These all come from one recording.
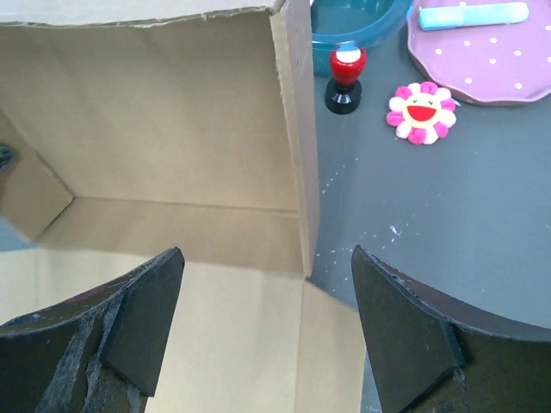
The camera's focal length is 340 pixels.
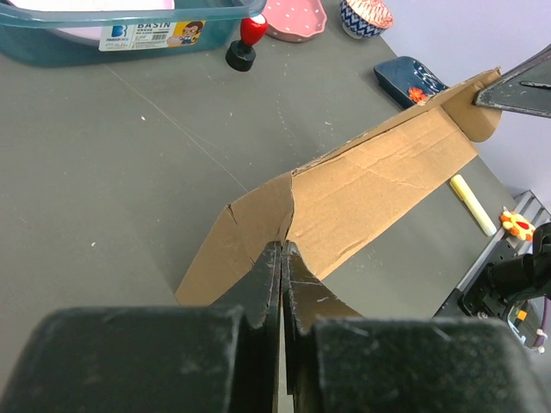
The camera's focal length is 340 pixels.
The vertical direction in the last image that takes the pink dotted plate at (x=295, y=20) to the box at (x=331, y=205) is down.
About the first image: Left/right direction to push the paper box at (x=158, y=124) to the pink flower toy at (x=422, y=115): right.
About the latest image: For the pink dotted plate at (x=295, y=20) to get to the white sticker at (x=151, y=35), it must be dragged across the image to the left.
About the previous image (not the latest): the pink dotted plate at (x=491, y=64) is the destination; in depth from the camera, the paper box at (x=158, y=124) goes farther
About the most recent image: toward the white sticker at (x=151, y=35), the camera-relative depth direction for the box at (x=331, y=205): farther
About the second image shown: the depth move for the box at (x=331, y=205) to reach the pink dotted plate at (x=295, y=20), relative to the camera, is farther
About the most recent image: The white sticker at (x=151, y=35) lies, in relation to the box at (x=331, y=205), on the left side of it in the image.
